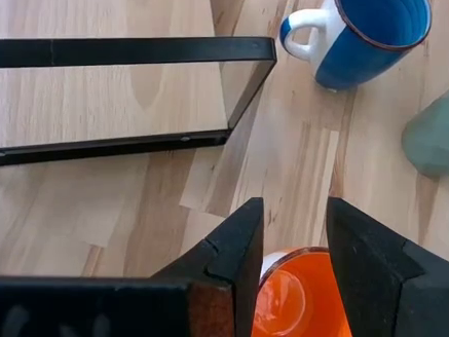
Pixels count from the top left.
Would tapping the white handle from the left move it closer to the middle of the image?
Answer: no
Someone directly in front of the camera, looking back at it, wants to face the white handle. Should they turn right or left?
Answer: left
